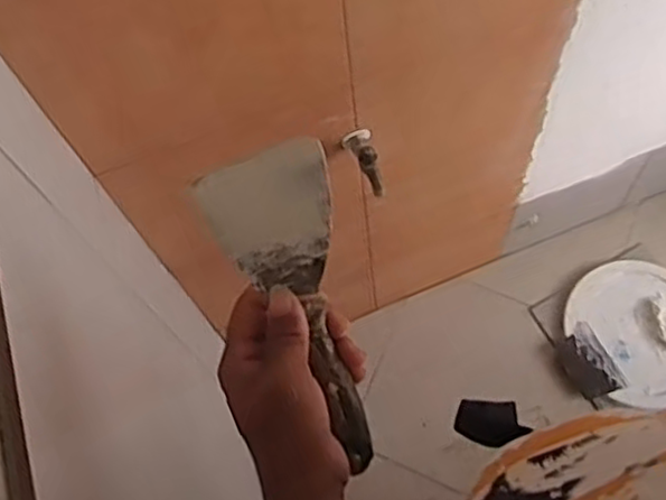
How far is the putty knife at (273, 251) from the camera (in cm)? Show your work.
Edge pixels: (217, 170), (366, 470)
Physical span across the line of sight ≈ 21.3 cm
Span in pixels = √((366 − 217)² + (470 − 170)²) = 335 px
Focal length ≈ 760 px
Distance from the camera = focal length × physical span ÷ span in pixels = 760 × 21.3 ÷ 335 = 48.3 cm
